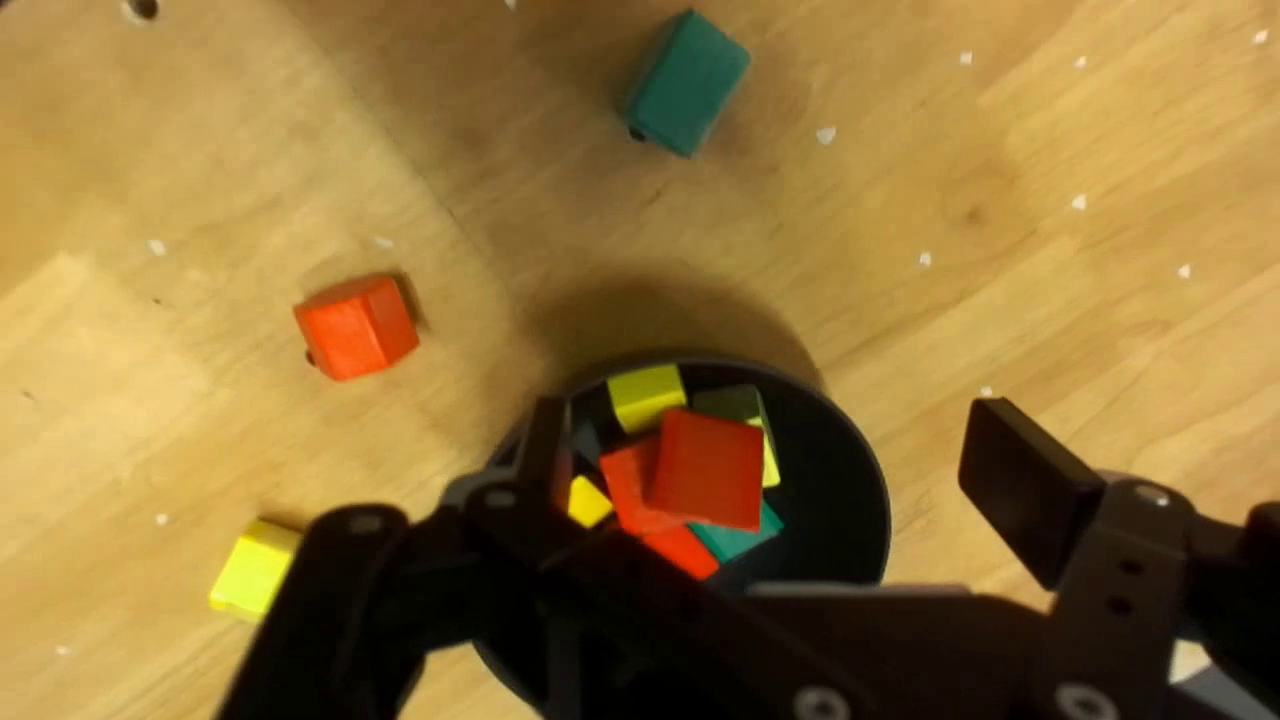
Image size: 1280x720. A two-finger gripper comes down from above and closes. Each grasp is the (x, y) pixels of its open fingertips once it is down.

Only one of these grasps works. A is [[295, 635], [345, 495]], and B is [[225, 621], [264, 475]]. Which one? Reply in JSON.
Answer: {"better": "B", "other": "slips"}

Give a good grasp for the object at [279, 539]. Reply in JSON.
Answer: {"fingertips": [[212, 540], [308, 569]]}

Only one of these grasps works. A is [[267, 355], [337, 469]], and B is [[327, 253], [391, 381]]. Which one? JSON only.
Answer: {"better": "B", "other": "misses"}

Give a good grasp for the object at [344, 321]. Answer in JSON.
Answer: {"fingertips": [[337, 257], [391, 375]]}

